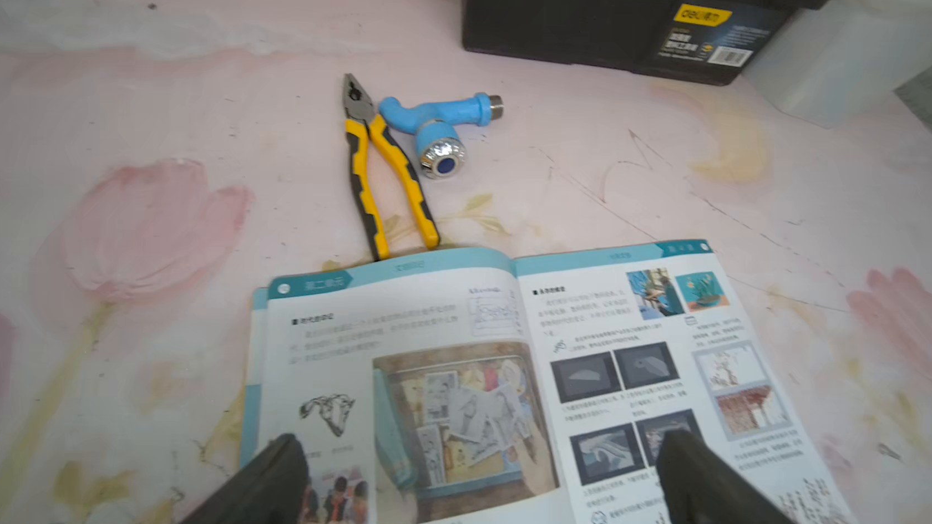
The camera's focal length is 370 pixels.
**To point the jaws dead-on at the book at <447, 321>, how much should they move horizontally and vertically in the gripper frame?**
1 in left, then 3 in down.

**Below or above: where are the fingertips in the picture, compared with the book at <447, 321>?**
Below.

